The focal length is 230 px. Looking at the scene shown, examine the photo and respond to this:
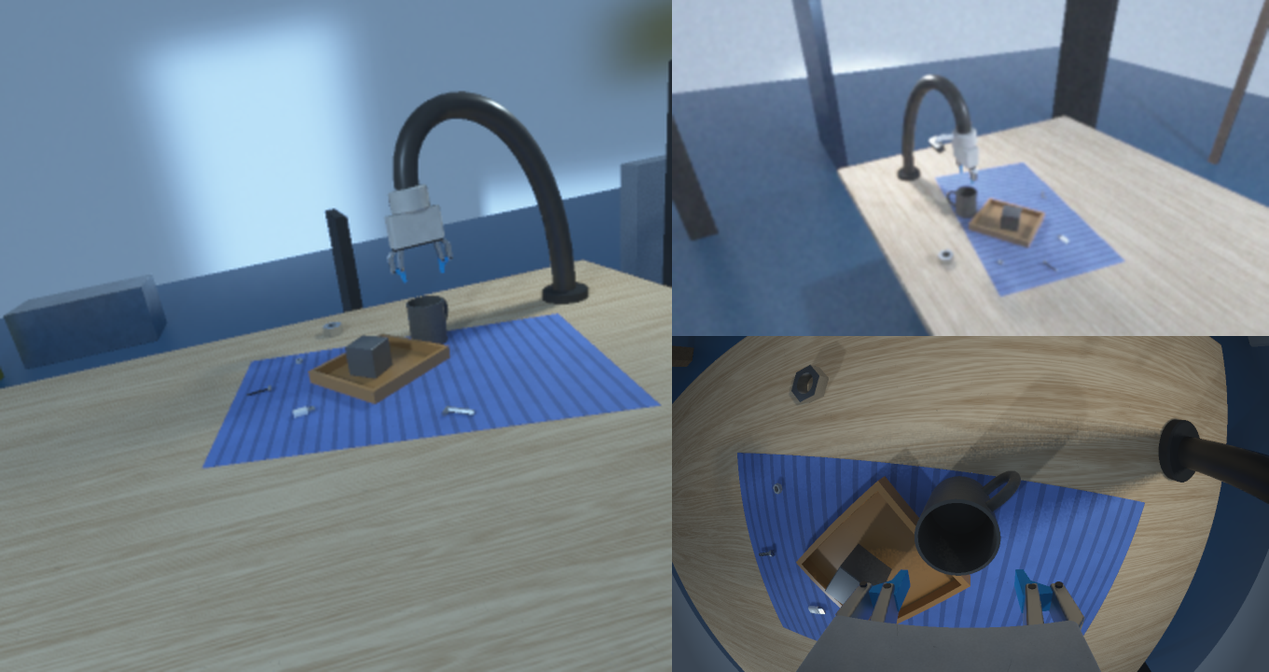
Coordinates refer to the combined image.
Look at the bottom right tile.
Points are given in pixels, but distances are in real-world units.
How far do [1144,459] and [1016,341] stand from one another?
0.716 feet

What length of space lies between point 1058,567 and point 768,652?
0.82 meters

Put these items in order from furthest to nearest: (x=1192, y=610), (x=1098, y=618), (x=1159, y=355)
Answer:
(x=1192, y=610)
(x=1098, y=618)
(x=1159, y=355)

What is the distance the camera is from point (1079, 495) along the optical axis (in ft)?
0.84

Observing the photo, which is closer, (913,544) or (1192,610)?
(913,544)

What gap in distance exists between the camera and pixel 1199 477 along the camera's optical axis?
25.0 cm

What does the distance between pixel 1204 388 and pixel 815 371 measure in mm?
549

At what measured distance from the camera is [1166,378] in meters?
0.20

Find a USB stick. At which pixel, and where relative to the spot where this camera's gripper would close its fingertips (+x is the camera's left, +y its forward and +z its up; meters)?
(817, 609), offset (0.255, 0.166, -0.133)

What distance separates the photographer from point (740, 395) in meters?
0.20

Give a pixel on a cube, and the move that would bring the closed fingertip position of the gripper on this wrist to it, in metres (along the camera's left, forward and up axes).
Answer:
[856, 572], offset (0.121, 0.092, -0.030)

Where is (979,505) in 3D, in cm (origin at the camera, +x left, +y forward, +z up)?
(-0.7, 17.2, -0.1)

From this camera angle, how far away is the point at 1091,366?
0.21 meters

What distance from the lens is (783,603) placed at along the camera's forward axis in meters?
0.32

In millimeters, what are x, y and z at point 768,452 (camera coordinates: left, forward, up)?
(278, 228, 71)

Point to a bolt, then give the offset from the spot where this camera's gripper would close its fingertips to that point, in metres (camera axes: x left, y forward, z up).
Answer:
(768, 552), offset (0.323, 0.132, -0.033)

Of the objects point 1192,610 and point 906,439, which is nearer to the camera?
point 906,439

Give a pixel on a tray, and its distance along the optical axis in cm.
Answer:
(885, 546), 27.0 cm

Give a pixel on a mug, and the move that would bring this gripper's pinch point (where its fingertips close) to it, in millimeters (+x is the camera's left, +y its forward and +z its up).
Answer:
[961, 524], offset (4, 123, 23)

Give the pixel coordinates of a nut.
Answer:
(803, 382)

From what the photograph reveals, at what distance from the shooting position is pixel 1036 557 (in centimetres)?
28.2

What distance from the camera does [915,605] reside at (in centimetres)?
29.1

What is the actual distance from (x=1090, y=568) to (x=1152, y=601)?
22.1 centimetres
